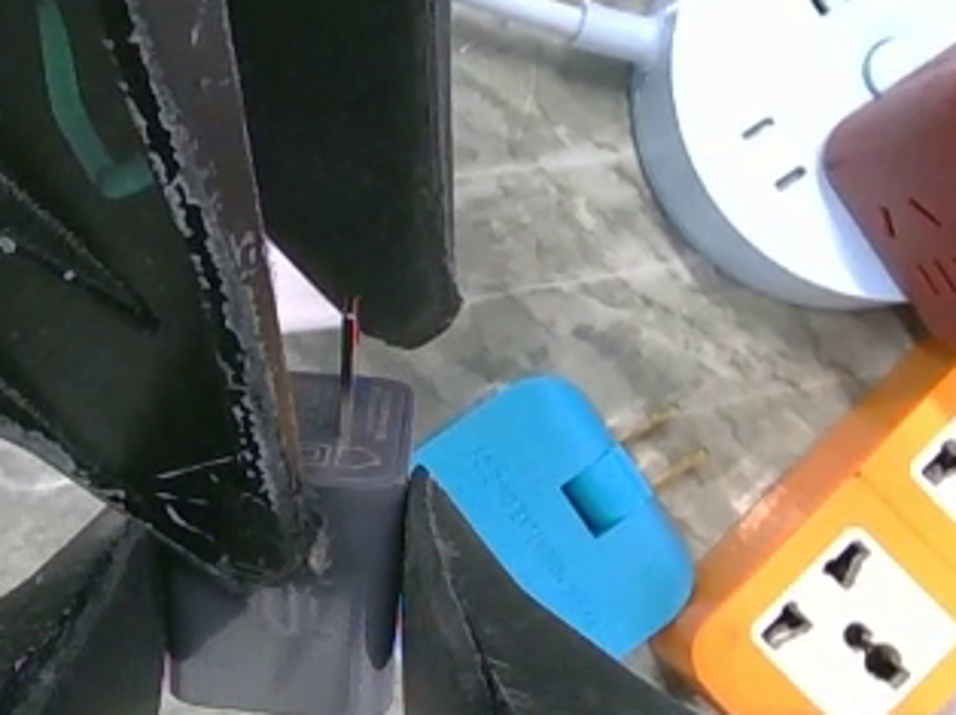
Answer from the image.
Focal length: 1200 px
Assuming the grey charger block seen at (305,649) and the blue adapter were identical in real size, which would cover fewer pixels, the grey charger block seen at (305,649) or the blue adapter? the blue adapter
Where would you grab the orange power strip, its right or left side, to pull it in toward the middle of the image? left
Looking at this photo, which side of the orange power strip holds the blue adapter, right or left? left
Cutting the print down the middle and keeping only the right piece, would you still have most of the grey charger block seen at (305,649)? no
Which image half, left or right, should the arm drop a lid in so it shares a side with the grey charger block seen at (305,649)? left
